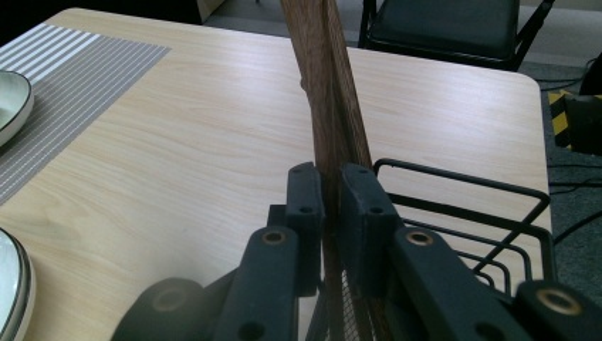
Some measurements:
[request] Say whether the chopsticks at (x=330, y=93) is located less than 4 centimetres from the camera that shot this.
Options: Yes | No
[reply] No
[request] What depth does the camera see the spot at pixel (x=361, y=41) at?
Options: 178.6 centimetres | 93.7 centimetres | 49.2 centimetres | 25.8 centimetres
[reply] 93.7 centimetres
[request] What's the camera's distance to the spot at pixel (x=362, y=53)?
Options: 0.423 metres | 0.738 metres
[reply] 0.423 metres
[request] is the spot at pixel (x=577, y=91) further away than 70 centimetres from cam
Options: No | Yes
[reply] Yes
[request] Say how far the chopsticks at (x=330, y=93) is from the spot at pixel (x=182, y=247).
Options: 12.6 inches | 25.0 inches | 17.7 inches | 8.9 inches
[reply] 8.9 inches
